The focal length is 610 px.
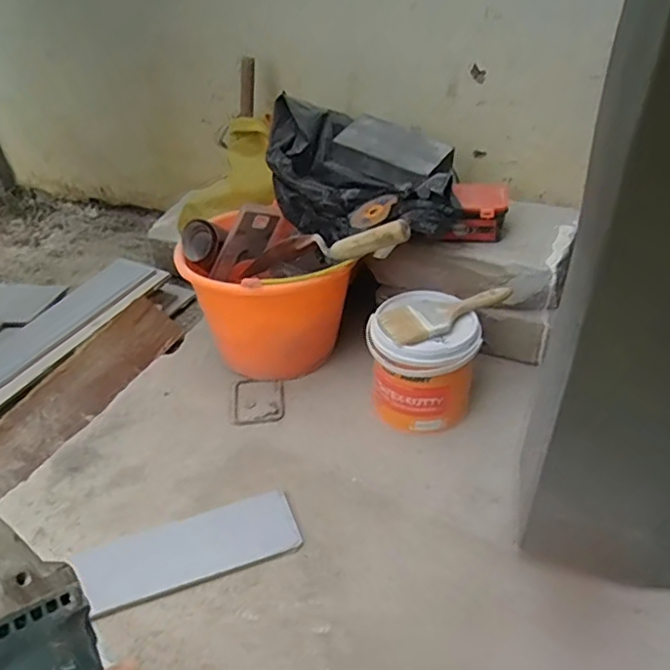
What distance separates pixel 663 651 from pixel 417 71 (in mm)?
943

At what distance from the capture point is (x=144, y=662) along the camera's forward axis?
0.678m

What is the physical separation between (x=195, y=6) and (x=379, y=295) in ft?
2.241

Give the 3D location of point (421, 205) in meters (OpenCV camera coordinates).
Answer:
(0.126, -0.188, 0.884)

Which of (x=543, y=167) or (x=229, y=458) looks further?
(x=543, y=167)

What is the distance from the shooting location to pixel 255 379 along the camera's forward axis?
41.42 inches

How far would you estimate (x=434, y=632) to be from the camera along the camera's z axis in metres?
0.692

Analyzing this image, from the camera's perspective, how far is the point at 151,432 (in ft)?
3.169

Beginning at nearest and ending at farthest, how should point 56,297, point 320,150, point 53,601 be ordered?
point 53,601
point 320,150
point 56,297

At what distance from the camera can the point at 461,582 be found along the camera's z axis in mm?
742

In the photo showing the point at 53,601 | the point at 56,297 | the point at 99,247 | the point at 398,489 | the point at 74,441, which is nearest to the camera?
the point at 53,601

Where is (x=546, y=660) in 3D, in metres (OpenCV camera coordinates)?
(0.230, 0.354, 0.660)

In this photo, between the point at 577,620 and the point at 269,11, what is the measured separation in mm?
1088

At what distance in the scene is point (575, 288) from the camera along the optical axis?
0.673 m

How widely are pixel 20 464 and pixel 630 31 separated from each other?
3.221ft

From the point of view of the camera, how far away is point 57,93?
57.80 inches

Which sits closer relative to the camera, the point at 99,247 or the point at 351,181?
the point at 351,181

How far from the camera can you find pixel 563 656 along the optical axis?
26.15 inches

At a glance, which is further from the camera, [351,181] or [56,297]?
[56,297]

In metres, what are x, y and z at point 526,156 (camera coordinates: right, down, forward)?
(0.340, -0.316, 1.078)

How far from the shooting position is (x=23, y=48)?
1.421 m

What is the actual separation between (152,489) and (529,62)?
0.868m

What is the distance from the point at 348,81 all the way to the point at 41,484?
864 mm
